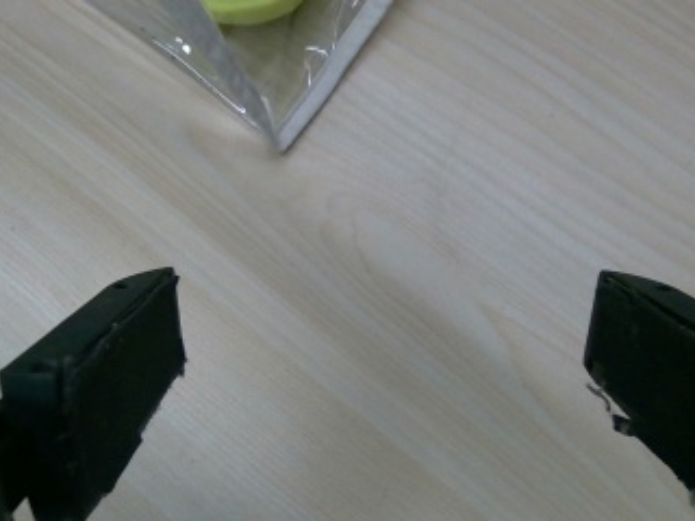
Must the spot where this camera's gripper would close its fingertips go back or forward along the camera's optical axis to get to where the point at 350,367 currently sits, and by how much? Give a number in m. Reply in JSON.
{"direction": "forward", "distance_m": 0.089}

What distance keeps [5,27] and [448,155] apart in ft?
0.754

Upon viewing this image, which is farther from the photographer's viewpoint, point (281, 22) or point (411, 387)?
point (281, 22)

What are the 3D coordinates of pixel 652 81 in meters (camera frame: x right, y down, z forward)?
(0.145, -0.085, 0.224)

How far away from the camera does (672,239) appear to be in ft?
0.691

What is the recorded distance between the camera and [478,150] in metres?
0.219

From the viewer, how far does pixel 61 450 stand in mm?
61

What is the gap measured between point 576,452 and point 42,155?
10.78 inches

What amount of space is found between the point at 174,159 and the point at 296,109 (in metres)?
0.062

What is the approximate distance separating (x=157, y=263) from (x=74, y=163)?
6.5cm

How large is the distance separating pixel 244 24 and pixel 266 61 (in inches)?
0.88

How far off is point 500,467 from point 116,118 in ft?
0.768

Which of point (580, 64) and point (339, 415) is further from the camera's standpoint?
point (580, 64)

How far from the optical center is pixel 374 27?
22.4 centimetres

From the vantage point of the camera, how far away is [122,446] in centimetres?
7.3

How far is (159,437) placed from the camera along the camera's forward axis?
0.197 metres

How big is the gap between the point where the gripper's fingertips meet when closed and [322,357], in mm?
98

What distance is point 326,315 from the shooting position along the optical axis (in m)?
0.206

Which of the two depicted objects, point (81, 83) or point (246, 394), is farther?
point (81, 83)

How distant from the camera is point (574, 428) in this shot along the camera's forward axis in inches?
7.73

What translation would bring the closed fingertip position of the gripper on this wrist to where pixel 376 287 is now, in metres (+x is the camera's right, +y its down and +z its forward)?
(0.005, 0.003, 0.095)

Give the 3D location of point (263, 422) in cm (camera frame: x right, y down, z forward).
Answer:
(-3.5, 6.8, 19.8)

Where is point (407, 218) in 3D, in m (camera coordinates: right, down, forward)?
(0.027, -0.019, 0.213)

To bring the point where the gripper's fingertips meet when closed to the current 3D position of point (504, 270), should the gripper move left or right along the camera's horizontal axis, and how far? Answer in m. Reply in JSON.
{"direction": "right", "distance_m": 0.062}

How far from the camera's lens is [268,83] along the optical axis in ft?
0.736
